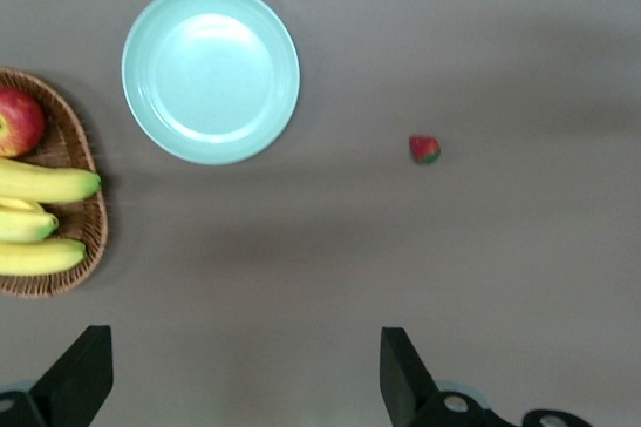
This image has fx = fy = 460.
**Would it be wrong to say the part of the mint-green plate at pixel (211, 72) is in the left half of the picture?**
No.

**Moving the wicker basket at pixel (87, 231) which way, left or right, would make it less off-centre in the picture?**
Right.

**Which side of the image centre has room free of the wicker basket at pixel (87, 231), left or right?**
Right.

**To place a caption next to the red apple at pixel (5, 121) inside the gap between the red apple at pixel (5, 121) and the gripper, should it sit to the right or left of the red apple at pixel (5, 121)?**
Right.

